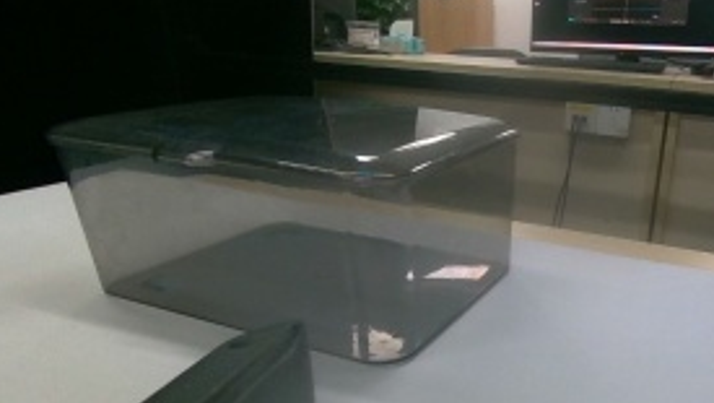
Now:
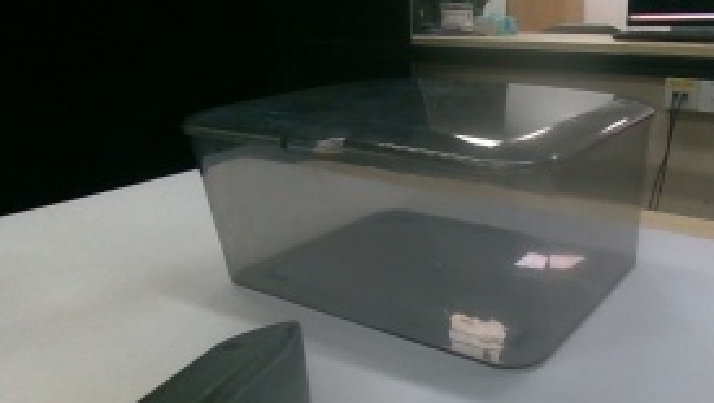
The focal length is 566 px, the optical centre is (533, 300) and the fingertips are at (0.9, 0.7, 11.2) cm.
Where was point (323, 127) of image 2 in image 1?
[195, 140]
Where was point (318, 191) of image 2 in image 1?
[194, 202]
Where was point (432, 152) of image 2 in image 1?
[297, 164]
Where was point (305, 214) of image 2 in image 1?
[180, 224]
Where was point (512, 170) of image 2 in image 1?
[373, 182]
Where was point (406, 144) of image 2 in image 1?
[275, 157]
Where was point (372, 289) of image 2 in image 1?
[249, 295]
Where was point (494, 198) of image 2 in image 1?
[356, 208]
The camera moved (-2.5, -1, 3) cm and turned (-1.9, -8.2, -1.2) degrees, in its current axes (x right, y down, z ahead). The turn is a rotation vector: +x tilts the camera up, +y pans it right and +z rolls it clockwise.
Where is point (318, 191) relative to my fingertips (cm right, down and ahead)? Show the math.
In image 1: (194, 202)
Lens distortion: small, but the shift is too small to rely on once the turn is undone
Depth by eye ≈ 28.0 cm
Right of the camera = (x - centre x) * depth / focal length = (318 - 533) * 28.0 / 566 = -10.6 cm
Down from the camera = (y - centre y) * depth / focal length = (191 - 300) * 28.0 / 566 = -5.4 cm
Offset = (right, down, depth) - fingertips = (-10.6, -5.4, 28.0) - (0.9, 0.7, 11.2) = (-11.5, -6.1, 16.8) cm
Would the fingertips close on that exact spot? no
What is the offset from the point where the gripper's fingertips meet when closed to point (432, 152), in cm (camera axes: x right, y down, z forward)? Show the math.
In image 1: (297, 164)
Lens distortion: small
Without the rotation = (297, 164) rotated by (1.9, 8.2, 1.2) degrees = (389, 147)
Parallax in x = 389 - 432 = -43 px
Pixels from centre = 389 - 533 = -144 px
Depth = (focal length * move right - pixels from centre * move ahead) / parallax = (566 * (-2.5) - (-144) * 3) / (-43) = (-1415 - (-432)) / (-43) = -983 / (-43) = 22.9 cm
Right of the camera = (x - centre x) * depth / focal length = (432 - 533) * 22.9 / 566 = -4.1 cm
Down from the camera = (y - centre y) * depth / focal length = (152 - 300) * 22.9 / 566 = -6.0 cm
Offset = (right, down, depth) - fingertips = (-4.1, -6.0, 22.9) - (0.9, 0.7, 11.2) = (-5.0, -6.7, 11.7) cm
Would the fingertips close on that exact spot? no
